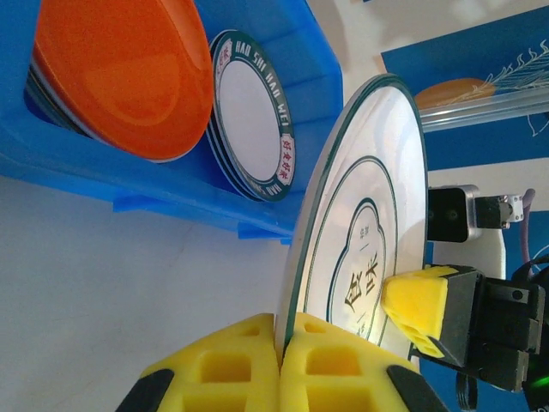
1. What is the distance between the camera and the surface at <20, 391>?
About 17.5 cm
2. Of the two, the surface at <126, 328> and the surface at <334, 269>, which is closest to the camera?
The surface at <334, 269>
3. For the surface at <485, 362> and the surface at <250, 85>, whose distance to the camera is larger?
The surface at <250, 85>
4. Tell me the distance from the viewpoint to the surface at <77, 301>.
About 20.6 cm
